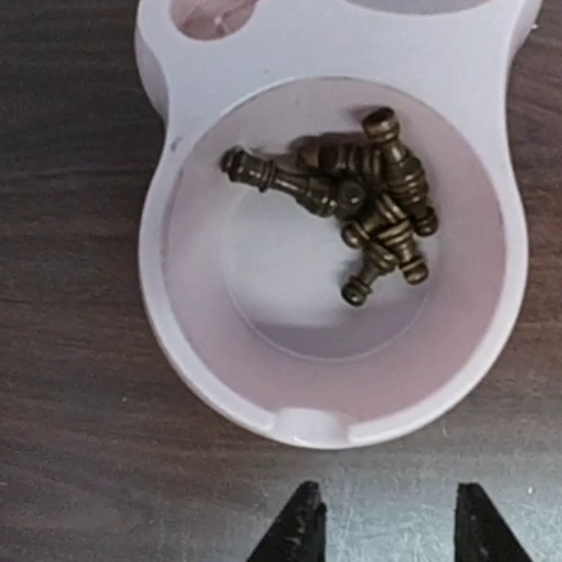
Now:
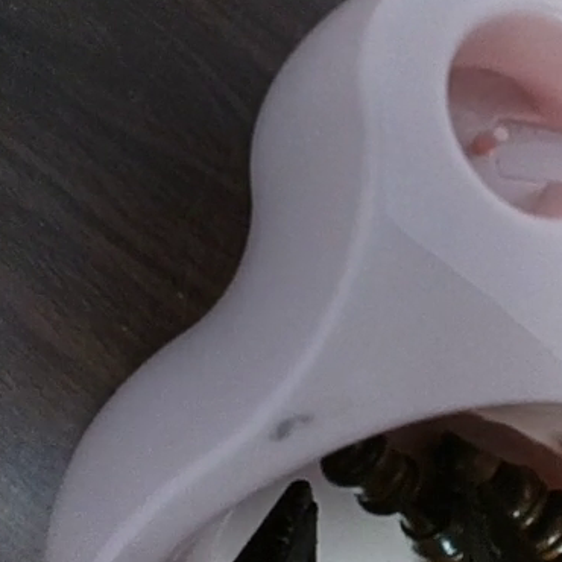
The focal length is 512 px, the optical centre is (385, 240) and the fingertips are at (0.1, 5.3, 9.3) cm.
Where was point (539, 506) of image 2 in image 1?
[352, 155]
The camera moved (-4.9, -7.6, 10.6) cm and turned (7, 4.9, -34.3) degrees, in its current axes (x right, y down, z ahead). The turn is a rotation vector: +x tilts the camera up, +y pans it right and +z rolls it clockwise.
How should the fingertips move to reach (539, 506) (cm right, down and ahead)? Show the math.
In image 1: (352, 155)
Lens distortion: too large to triangulate
Depth: about 9.7 cm
Right of the camera: about 3.3 cm
Down from the camera: about 5.7 cm
Offset = (right, down, depth) - fingertips = (3.3, 5.7, 9.7) - (0.1, 5.3, 9.3) = (3.2, 0.4, 0.4) cm
Between the fingers? maybe
